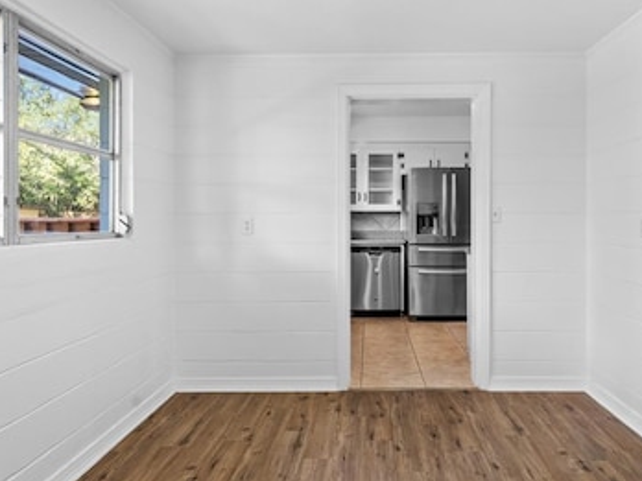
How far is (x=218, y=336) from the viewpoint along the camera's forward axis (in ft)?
12.5

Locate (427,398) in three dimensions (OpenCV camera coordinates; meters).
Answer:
(0.73, 1.08, 3.51)

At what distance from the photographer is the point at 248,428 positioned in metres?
3.11

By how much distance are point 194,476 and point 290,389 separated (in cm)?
125

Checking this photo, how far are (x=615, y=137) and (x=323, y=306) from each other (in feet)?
7.34

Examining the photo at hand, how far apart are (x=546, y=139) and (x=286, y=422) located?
2.58 m

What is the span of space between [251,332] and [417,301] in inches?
120

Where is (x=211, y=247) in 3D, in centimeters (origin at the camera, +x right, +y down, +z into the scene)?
(-76, 5, 382)

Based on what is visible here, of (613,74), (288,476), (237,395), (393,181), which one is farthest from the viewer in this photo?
(393,181)

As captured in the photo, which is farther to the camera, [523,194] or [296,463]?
[523,194]

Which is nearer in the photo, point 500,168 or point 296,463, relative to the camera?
point 296,463

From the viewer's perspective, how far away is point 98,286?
9.27 feet

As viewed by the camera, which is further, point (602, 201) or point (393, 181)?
point (393, 181)

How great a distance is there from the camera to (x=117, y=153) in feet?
10.5

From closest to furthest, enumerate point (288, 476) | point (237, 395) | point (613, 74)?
point (288, 476) < point (613, 74) < point (237, 395)

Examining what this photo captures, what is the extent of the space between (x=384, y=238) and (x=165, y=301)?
3684mm

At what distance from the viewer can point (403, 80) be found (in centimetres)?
361

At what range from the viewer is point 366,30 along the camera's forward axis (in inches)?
126

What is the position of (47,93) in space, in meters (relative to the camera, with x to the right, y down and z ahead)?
(-1.26, -0.69, 2.57)

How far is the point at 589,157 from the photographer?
3485 mm

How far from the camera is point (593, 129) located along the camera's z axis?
3414 millimetres

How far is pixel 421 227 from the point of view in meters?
6.40

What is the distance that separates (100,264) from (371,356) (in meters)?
2.61
